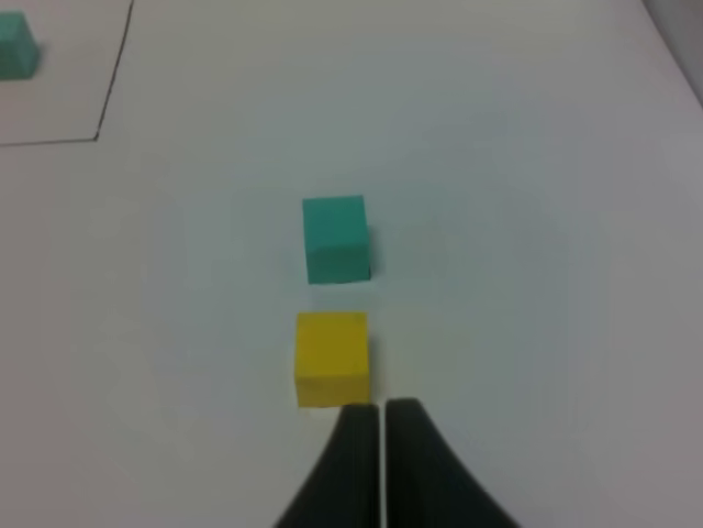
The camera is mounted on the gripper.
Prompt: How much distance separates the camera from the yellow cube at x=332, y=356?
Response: Looks like 36.3 cm.

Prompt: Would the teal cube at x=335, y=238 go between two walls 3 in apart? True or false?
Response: True.

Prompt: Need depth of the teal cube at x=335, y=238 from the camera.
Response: 41.4 cm from the camera.

